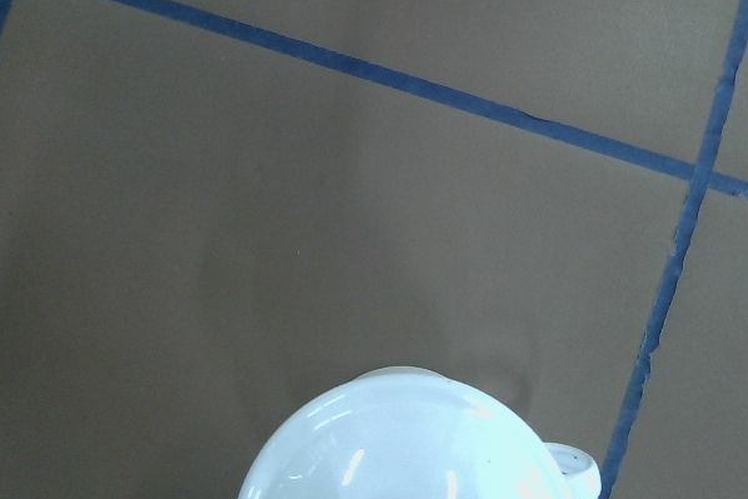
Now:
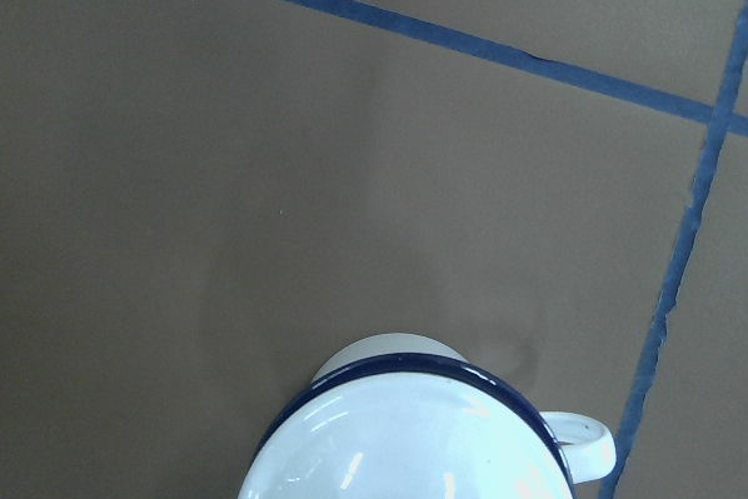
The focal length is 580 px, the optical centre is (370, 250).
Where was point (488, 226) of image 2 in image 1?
[488, 270]
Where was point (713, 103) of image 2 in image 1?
[695, 162]
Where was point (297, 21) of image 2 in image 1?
[317, 80]
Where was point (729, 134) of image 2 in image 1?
[709, 190]
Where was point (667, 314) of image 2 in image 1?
[651, 353]
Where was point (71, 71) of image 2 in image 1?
[110, 120]
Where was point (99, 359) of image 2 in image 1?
[128, 385]
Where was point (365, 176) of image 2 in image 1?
[377, 222]
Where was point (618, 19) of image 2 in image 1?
[609, 84]
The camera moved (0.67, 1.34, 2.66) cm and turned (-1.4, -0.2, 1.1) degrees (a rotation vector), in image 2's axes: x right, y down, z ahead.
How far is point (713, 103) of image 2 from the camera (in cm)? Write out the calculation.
Match in image 1: (695, 162)
Lens distortion: small
Without the rotation = (695, 162) rotated by (1.4, 0.2, -1.1) degrees = (697, 141)
Shift in y = 141 - 103 = 38 px
Pixels from centre = 141 - 250 = -109 px
Depth = (focal length * move down - pixels from centre * move ahead) / shift = (580 * 1.34 - (-109) * 2.66) / 38 = (777.2 - (-289.94)) / 38 = 1067.14 / 38 = 28.1 cm
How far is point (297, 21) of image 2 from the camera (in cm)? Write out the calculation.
Match in image 1: (317, 80)
Lens distortion: small
Without the rotation = (317, 80) rotated by (1.4, 0.2, -1.1) degrees = (315, 66)
Shift in y = 66 - 21 = 45 px
Pixels from centre = 66 - 250 = -184 px
Depth = (focal length * move down - pixels from centre * move ahead) / shift = (580 * 1.34 - (-184) * 2.66) / 45 = (777.2 - (-489.44)) / 45 = 1266.64 / 45 = 28.1 cm
